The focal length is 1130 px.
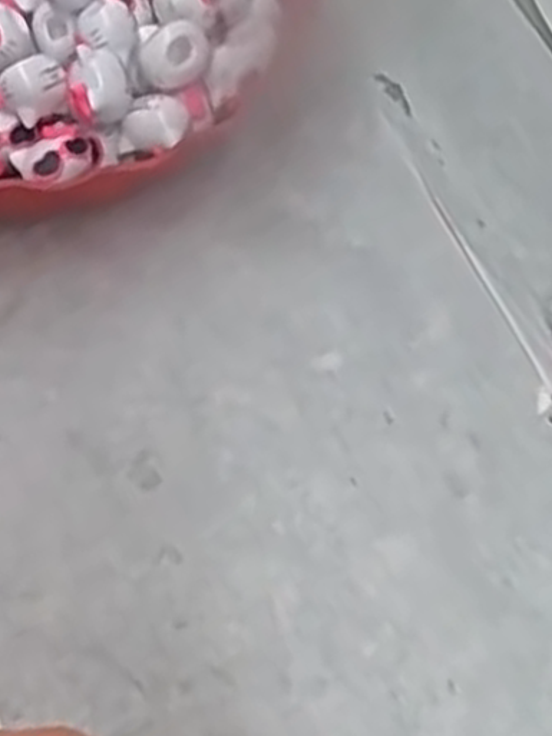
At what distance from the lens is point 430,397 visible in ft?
1.299

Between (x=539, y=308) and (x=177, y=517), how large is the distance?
0.516 ft

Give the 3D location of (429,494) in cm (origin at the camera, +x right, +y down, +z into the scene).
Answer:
(5.0, 4.1, 37.8)

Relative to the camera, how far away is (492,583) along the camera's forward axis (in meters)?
0.366

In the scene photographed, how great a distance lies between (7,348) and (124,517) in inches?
2.93

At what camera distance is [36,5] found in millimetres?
412

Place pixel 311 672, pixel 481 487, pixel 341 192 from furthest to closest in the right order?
1. pixel 341 192
2. pixel 481 487
3. pixel 311 672

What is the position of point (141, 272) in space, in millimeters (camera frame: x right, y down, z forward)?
(-49, -35, 406)

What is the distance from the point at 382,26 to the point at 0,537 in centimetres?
26.9

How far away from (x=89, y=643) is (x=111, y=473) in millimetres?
57

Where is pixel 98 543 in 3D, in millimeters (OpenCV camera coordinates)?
(-56, 55, 356)

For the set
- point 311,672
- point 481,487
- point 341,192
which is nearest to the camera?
point 311,672

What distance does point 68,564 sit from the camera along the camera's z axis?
0.351 meters

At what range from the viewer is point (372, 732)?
1.110 feet

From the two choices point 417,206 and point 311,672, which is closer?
point 311,672

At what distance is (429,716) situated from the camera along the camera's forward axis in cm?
34.2

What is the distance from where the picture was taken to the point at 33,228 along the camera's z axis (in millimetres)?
410

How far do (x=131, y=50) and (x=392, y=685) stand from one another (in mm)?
230

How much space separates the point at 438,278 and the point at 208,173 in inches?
3.74

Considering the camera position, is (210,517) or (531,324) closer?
(210,517)

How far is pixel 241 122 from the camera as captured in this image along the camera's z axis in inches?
17.26

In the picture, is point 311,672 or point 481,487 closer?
point 311,672

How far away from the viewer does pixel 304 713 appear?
33.8 centimetres
